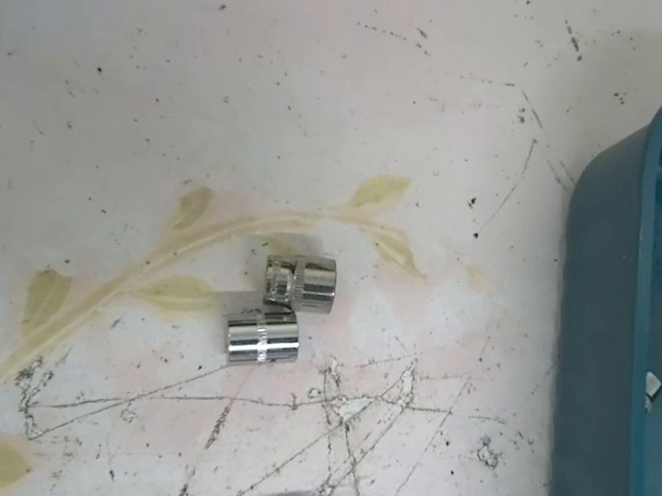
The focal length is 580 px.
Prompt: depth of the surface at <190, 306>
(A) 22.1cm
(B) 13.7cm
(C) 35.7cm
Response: A

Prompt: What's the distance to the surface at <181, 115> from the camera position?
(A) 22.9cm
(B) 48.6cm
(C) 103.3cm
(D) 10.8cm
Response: A

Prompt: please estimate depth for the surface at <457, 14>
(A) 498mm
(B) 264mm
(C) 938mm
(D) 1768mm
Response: B

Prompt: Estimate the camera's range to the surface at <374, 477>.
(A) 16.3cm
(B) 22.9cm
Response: B

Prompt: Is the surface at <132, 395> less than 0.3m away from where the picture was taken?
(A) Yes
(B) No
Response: A

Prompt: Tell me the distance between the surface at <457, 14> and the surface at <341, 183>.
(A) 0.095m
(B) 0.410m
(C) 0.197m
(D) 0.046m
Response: A

